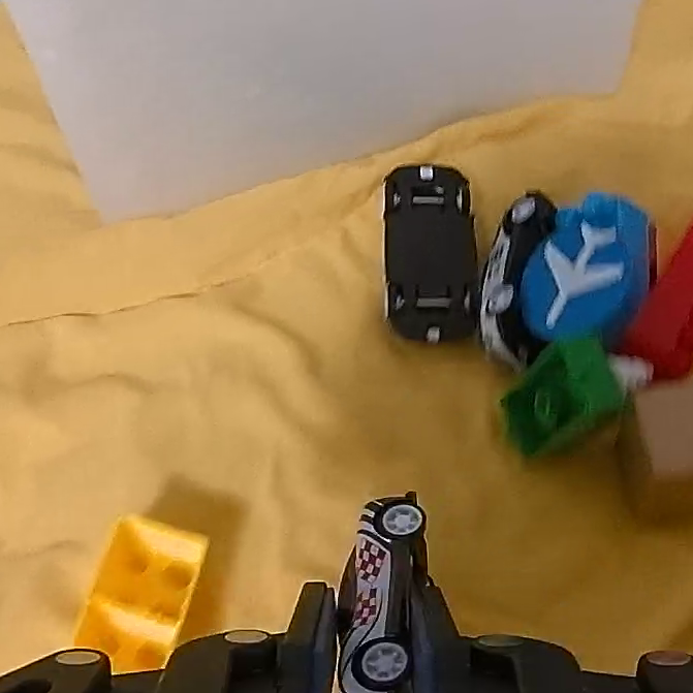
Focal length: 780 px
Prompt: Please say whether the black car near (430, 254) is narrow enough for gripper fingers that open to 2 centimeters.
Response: no

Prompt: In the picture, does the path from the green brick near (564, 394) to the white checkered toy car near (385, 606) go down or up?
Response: down

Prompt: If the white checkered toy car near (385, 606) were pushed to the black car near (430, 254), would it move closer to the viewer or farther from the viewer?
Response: farther

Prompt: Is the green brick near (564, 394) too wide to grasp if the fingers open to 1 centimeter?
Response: yes

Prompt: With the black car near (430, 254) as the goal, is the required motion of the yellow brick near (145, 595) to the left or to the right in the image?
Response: right

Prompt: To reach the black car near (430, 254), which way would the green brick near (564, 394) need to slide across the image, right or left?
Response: left

